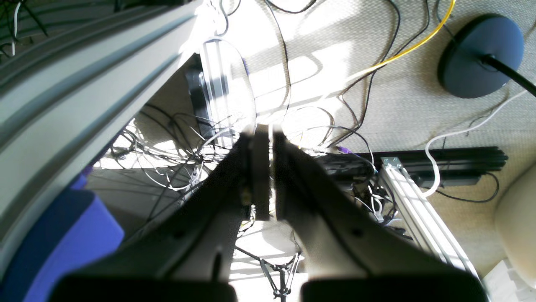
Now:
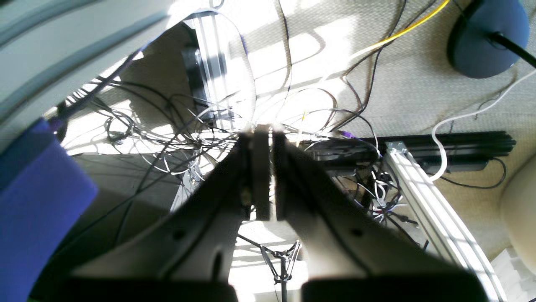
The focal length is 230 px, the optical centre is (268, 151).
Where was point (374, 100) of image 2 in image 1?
[370, 117]
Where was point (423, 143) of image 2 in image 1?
[417, 159]
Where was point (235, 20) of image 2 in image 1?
[237, 45]
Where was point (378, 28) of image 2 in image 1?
[372, 52]
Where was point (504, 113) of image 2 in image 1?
[495, 129]
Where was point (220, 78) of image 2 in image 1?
[222, 98]
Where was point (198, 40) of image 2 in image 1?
[202, 63]
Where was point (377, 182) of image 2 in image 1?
[373, 196]
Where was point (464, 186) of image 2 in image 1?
[458, 199]
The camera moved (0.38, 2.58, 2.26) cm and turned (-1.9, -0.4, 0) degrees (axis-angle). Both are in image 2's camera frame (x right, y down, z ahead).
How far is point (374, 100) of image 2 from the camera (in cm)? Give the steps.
In image 1: (370, 117)
Lens distortion: small
With the camera's turn undone = (370, 117) rotated by (1.9, 0.4, 0) degrees = (372, 109)
Disparity in y = 109 - 100 = 9 px, too small to triangulate
Estimated depth ~ 68.2 cm
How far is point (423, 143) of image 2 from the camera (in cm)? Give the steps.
In image 1: (417, 159)
Lens distortion: small
With the camera's turn undone = (417, 159) rotated by (1.9, 0.4, 0) degrees = (419, 151)
Disparity in y = 151 - 143 = 8 px, too small to triangulate
Estimated depth ~ 74.9 cm
